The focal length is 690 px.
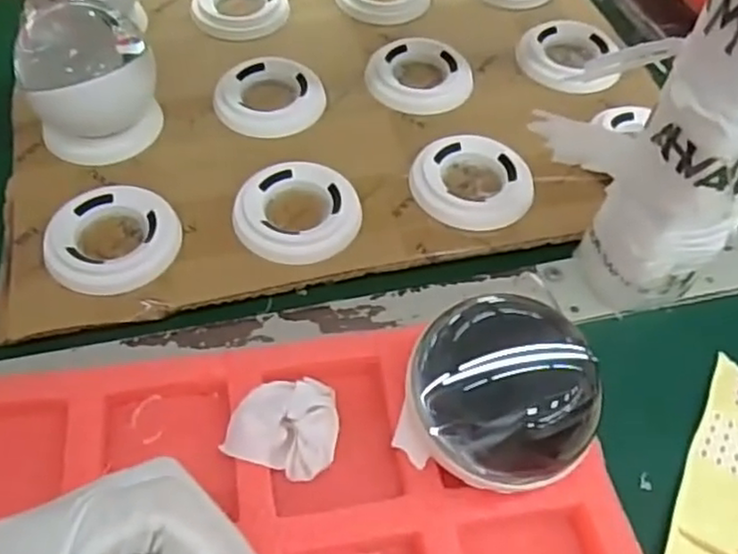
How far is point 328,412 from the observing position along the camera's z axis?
30.0 cm

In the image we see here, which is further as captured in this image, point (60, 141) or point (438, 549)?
point (60, 141)

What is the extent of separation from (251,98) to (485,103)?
0.511 ft

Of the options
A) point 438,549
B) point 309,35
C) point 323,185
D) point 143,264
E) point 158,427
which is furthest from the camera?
point 309,35

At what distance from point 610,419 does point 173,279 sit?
0.761 ft

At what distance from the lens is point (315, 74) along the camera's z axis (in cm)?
46.3

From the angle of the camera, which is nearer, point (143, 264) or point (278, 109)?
point (143, 264)

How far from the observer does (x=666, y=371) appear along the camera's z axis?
362 millimetres

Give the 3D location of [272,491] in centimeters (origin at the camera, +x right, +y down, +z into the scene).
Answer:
(-4.1, 8.8, 28.9)

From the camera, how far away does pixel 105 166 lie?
413mm

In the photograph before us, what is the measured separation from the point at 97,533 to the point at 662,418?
10.44 inches

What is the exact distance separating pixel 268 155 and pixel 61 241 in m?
0.131

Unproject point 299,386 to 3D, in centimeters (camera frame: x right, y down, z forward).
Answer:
(-3.1, 4.7, 30.3)

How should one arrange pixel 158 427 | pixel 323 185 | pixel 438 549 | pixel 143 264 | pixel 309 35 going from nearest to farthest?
pixel 438 549 < pixel 158 427 < pixel 143 264 < pixel 323 185 < pixel 309 35

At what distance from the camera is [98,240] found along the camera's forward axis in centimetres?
37.4

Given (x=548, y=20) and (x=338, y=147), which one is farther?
(x=548, y=20)

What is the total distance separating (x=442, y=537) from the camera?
27.7 centimetres

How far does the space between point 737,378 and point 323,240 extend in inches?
8.81

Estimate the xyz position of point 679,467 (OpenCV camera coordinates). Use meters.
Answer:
(0.143, 0.087, 0.333)

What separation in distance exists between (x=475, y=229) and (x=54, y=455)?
9.71 inches

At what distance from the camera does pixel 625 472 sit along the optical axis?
0.329m

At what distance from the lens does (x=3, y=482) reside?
0.286 m

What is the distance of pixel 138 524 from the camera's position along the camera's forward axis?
0.652 feet
